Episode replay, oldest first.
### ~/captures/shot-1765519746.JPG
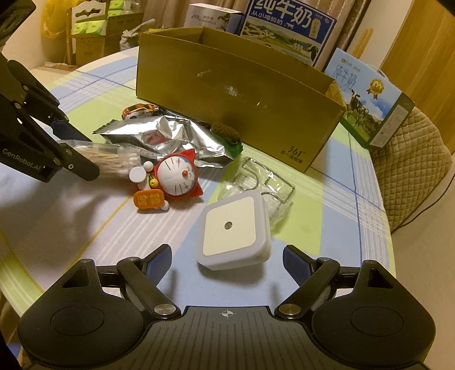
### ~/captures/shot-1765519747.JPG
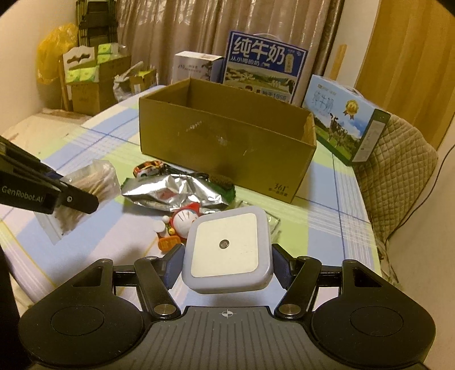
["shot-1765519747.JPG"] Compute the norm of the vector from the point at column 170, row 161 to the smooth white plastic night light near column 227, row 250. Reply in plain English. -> The vector from the point at column 170, row 161 to the smooth white plastic night light near column 227, row 250 has a length of 13.3 inches.
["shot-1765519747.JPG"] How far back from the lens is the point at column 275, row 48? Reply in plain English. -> Relative to the camera, the point at column 275, row 48 sits at a depth of 18.6 inches.
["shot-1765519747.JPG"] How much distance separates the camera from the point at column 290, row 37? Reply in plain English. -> In camera coordinates, the point at column 290, row 37 has a depth of 44.2 inches.
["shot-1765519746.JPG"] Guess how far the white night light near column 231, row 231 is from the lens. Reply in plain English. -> The white night light near column 231, row 231 appears at a camera distance of 6.9 inches.
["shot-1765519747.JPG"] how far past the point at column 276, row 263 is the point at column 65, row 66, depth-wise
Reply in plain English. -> The distance from the camera to the point at column 65, row 66 minus the distance to the point at column 276, row 263 comes out to 32.4 inches.
